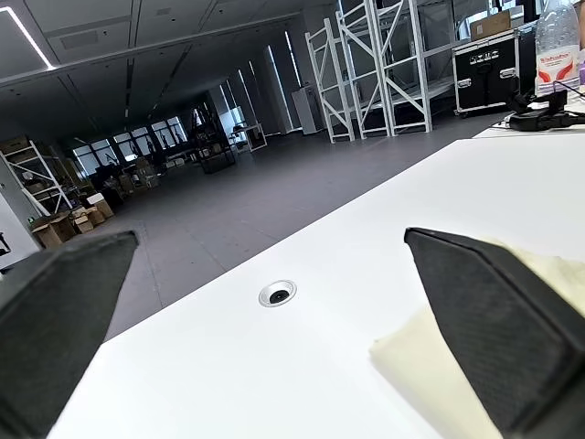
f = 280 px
- depth reading for the spot at (348, 342): 32.1 cm
- d(the spot at (193, 400), the spot at (229, 279)): 24.5 cm
- camera proximity the spot at (111, 283) vs the spot at (333, 416): the spot at (111, 283)
- the spot at (235, 412) z-depth: 28.3 cm
- the spot at (193, 400) z distance from camera: 31.3 cm
- closer one (the spot at (229, 279), the spot at (261, 384)): the spot at (261, 384)
- Euclidean distance the spot at (111, 283) to the spot at (261, 384): 27.0 cm
